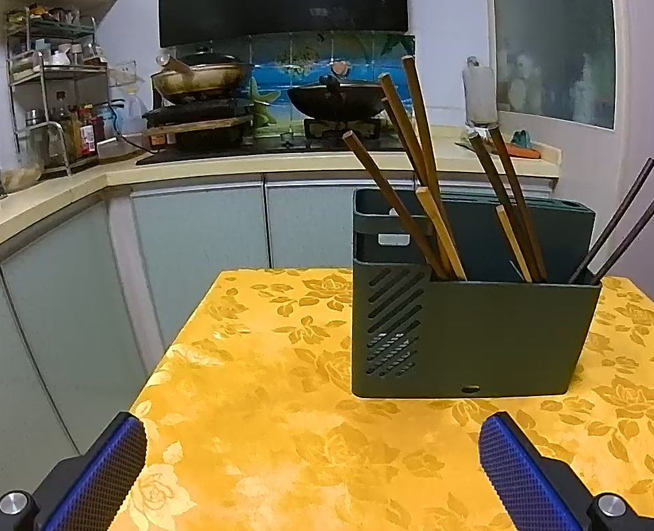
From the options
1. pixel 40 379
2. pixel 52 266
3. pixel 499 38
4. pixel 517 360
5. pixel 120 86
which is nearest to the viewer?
pixel 517 360

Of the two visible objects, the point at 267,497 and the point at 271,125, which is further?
the point at 271,125

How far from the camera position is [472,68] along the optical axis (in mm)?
1286

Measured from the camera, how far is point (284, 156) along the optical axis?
98.4cm

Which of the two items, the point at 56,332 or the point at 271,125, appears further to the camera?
the point at 271,125

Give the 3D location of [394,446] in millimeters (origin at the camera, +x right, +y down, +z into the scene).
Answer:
(53, 137, 292)

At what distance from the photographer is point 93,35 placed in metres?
1.234

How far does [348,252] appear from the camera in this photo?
106.0 centimetres

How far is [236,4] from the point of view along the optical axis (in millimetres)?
1174

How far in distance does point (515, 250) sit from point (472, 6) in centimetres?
144.1

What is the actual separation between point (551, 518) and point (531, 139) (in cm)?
125.3

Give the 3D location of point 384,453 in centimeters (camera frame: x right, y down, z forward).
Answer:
(4.5, 14.0, 28.6)

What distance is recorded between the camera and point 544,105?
1.018 meters

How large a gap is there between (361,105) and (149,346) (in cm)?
96.5

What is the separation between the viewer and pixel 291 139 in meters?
1.207

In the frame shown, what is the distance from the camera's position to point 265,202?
1014 mm

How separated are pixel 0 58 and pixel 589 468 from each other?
1.595 m

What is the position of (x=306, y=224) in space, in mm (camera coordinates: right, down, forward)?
(-52, -103, 1033)

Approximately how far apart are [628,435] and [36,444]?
0.976 m

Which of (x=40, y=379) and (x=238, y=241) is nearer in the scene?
(x=40, y=379)

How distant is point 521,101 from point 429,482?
1.277 metres

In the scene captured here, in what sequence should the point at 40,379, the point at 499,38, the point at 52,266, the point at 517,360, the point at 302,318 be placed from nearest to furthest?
the point at 517,360, the point at 302,318, the point at 40,379, the point at 52,266, the point at 499,38

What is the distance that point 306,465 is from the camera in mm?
277
